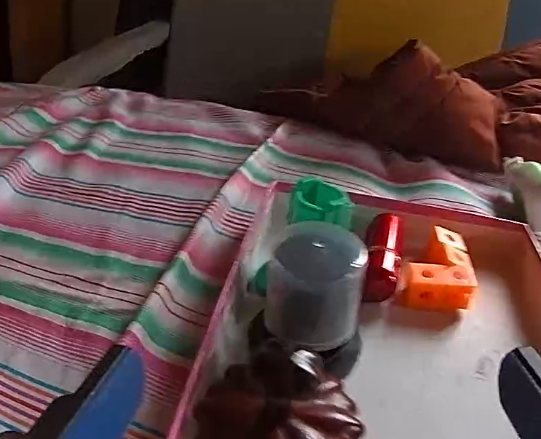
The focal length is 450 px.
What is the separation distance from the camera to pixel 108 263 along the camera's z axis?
0.907ft

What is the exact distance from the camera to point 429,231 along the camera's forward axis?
0.30 m

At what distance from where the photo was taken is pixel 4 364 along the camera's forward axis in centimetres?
20.2

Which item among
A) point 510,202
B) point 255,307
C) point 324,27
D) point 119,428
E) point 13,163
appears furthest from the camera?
point 324,27

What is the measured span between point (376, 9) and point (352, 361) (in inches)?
33.80

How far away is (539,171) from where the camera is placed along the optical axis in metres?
0.33

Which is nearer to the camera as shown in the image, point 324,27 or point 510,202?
point 510,202

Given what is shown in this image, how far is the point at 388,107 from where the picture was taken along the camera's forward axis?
418mm

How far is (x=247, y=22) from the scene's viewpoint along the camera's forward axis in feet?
3.08

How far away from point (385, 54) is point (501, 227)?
2.342 feet

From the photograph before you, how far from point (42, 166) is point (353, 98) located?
1.002 ft

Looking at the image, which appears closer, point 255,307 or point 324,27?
point 255,307

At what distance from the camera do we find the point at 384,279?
0.805 ft

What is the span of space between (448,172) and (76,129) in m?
0.38

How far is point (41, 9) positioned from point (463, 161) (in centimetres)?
125.9

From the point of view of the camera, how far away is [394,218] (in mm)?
293

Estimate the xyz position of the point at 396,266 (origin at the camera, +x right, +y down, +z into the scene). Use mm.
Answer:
(73, 27, 251)

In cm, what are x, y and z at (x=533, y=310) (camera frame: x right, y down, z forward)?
(16.6, 5.9, 24.5)

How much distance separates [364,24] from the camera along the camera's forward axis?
0.89 metres

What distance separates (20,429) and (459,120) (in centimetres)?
43.1

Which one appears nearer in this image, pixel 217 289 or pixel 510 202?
pixel 217 289

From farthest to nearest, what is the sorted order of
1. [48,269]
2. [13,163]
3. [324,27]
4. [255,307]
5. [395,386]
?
[324,27] → [13,163] → [48,269] → [255,307] → [395,386]

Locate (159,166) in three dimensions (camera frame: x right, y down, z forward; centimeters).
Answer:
(-9.7, -4.6, 38.2)
